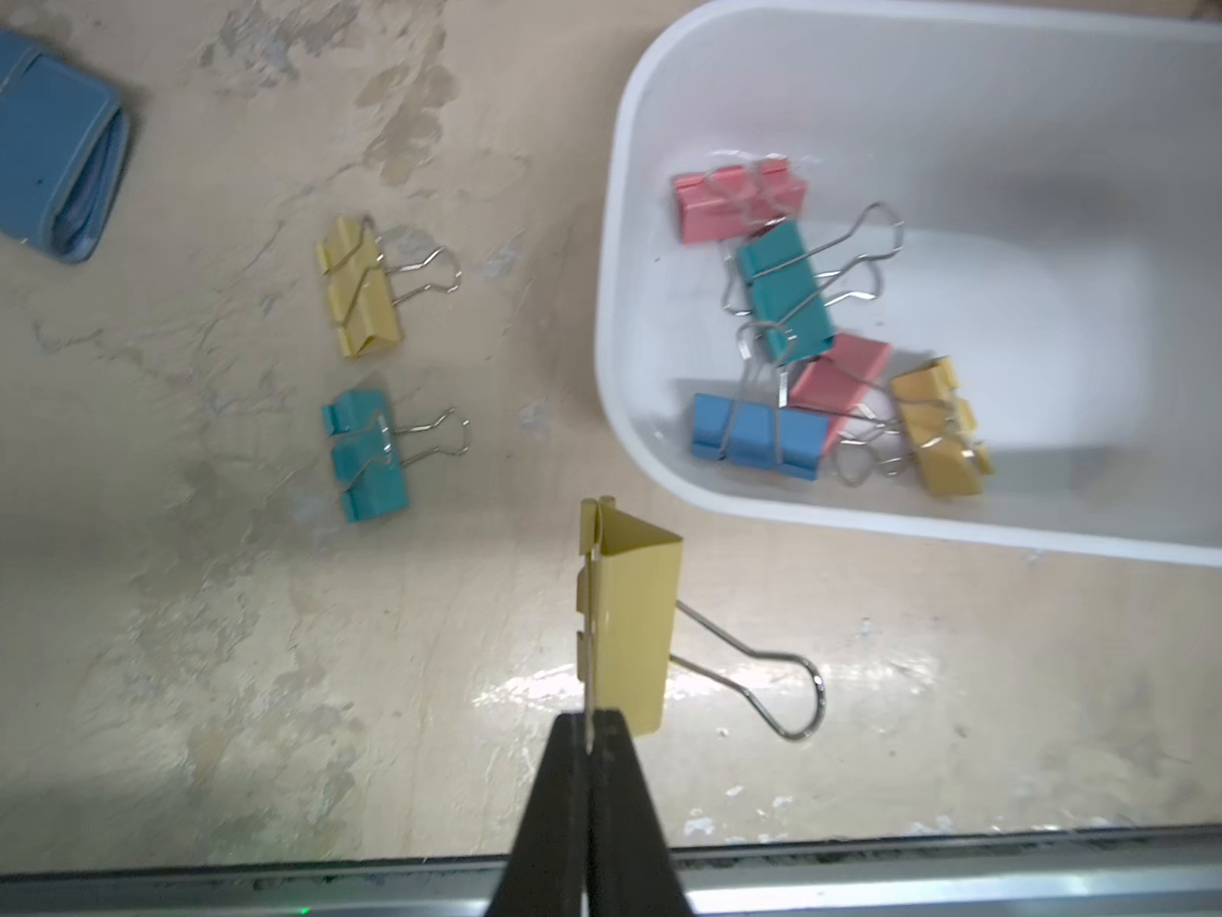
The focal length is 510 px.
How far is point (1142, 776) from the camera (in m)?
0.221
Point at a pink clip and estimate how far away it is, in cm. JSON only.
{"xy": [767, 192], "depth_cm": 21.4}
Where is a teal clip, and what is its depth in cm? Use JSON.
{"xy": [370, 466], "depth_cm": 21.5}
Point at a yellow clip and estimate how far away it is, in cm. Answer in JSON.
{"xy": [940, 422], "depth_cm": 21.0}
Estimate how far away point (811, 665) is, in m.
0.221
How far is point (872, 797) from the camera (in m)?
0.220
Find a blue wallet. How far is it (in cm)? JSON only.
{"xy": [3, 128], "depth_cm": 21.2}
